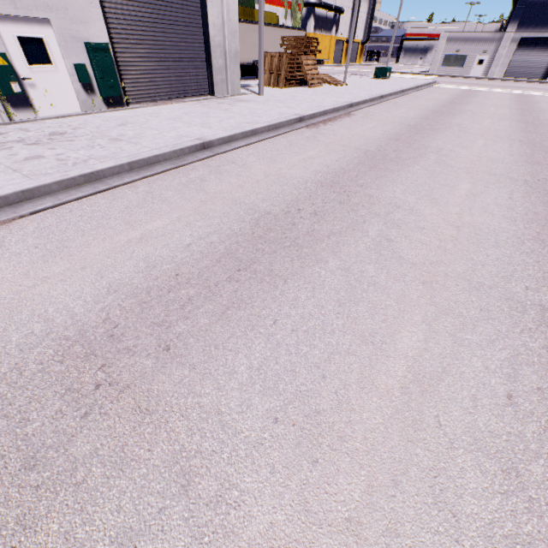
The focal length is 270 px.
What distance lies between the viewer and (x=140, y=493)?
1.67 meters

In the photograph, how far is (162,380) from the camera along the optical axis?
2.25m

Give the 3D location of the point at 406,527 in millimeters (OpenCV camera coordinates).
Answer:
(769, 1476, 1593)

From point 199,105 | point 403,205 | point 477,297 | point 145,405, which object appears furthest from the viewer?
point 199,105

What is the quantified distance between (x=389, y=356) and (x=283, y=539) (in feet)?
5.13

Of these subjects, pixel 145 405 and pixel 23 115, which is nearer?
pixel 145 405

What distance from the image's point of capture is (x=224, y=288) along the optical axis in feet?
10.3

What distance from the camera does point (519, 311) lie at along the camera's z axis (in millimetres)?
3006

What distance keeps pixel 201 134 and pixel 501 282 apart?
24.7 feet

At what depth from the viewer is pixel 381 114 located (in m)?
12.9

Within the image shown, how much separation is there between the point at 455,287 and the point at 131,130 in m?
8.70

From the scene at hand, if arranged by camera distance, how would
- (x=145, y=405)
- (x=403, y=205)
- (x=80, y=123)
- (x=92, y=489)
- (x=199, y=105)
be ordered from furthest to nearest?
(x=199, y=105), (x=80, y=123), (x=403, y=205), (x=145, y=405), (x=92, y=489)

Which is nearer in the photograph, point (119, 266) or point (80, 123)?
point (119, 266)

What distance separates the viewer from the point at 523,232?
439 cm

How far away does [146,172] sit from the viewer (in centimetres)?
574

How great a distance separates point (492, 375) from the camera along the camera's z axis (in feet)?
7.81

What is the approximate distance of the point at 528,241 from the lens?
4.19 metres

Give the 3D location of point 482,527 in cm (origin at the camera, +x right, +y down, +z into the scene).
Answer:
(122, 148, 161)

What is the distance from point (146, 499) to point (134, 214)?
12.9 ft

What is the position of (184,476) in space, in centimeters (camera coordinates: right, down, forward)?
(-57, 129, 175)

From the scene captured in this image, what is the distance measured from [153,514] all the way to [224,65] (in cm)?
1764

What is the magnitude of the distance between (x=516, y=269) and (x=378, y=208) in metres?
2.17

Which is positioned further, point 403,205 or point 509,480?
point 403,205
